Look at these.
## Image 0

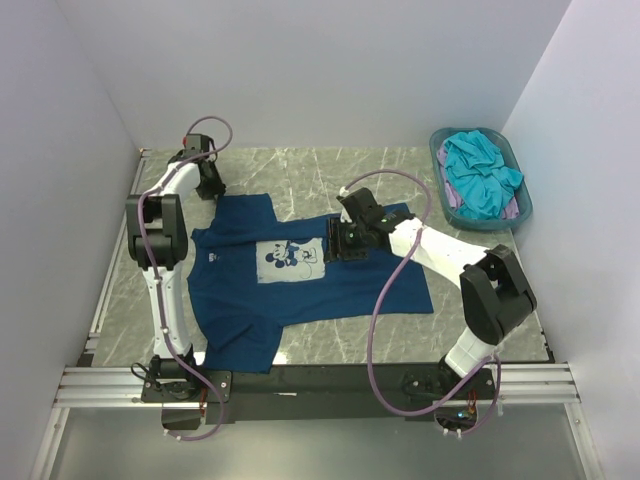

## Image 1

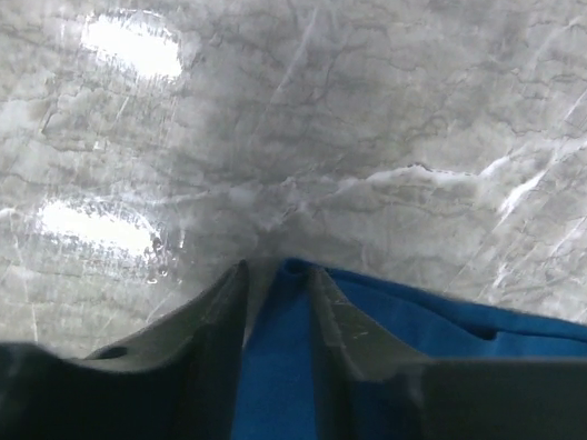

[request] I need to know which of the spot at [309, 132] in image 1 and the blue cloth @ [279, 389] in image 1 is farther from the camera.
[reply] The blue cloth @ [279, 389] in image 1
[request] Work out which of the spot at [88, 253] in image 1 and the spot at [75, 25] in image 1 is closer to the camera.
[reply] The spot at [75, 25] in image 1
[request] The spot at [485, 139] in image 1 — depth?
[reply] 15.0 cm
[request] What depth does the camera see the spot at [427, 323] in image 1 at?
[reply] 16.9 cm
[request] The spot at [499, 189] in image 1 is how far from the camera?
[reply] 15.7 cm
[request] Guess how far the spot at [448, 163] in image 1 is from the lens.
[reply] 15.1 cm
